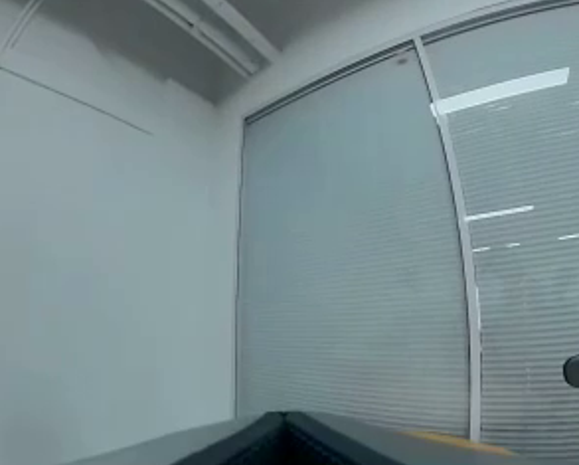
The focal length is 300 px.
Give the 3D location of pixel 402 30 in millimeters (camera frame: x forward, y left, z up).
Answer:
(1387, -585, 1063)

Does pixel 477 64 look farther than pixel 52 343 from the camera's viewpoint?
Yes

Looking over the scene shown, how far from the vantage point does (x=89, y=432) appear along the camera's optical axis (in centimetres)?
98.0

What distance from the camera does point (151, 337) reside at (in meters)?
1.360

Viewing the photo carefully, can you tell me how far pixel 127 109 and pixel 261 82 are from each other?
2.928 feet

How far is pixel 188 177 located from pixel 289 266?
3.000ft

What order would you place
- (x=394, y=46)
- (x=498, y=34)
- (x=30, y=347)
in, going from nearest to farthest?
1. (x=30, y=347)
2. (x=498, y=34)
3. (x=394, y=46)

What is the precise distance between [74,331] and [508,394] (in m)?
1.686

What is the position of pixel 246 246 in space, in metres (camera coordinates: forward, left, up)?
(1.625, 0.239, -0.074)

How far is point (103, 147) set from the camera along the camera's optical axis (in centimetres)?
140.6

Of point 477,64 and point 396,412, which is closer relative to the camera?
point 396,412

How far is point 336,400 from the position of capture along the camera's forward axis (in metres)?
1.077

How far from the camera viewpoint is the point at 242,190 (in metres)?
1.768

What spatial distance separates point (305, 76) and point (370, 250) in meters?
1.160

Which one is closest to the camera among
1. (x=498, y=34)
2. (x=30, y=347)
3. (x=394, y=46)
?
(x=30, y=347)

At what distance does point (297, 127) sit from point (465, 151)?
0.897 metres

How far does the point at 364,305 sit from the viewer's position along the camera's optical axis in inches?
44.74

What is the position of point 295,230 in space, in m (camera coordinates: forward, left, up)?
(1.449, -0.029, 0.011)

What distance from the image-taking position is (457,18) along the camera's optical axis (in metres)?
1.189

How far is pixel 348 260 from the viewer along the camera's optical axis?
4.052 feet

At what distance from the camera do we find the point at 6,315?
0.876 m

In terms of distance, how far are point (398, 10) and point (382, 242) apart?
4.330 feet
